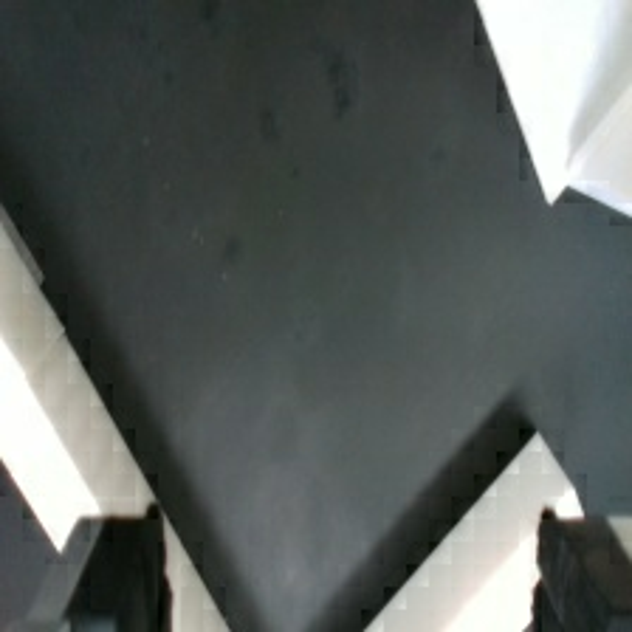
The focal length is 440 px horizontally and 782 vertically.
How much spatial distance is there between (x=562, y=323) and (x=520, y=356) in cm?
2.0

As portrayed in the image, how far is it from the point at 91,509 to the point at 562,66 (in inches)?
8.35

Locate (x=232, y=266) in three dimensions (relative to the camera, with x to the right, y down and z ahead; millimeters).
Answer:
(-38, -11, 191)

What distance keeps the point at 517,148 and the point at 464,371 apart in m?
0.06

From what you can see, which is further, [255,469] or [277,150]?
[255,469]

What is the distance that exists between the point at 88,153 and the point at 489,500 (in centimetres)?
19.4

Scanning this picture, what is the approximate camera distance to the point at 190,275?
0.19 meters

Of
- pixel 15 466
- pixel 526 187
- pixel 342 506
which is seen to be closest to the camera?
pixel 15 466

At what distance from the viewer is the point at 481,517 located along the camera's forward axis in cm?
20.7

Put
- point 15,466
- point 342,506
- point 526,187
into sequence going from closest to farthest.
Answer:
point 15,466 → point 526,187 → point 342,506

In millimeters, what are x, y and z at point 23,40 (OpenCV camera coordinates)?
(-115, -59, 173)

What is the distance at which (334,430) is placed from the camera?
20.6cm

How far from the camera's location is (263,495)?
21.0cm

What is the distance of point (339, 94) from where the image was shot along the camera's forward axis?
18.1 cm

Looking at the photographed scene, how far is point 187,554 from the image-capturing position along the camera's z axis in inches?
8.38

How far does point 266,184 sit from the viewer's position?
186 mm

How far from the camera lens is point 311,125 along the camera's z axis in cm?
18.3

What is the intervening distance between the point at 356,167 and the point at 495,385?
0.281 feet

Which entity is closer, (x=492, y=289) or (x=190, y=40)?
(x=190, y=40)

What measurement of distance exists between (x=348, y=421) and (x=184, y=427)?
0.244 ft

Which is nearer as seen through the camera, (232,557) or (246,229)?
(246,229)

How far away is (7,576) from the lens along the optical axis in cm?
21.0

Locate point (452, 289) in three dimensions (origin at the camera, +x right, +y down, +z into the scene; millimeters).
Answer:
(58, -5, 197)
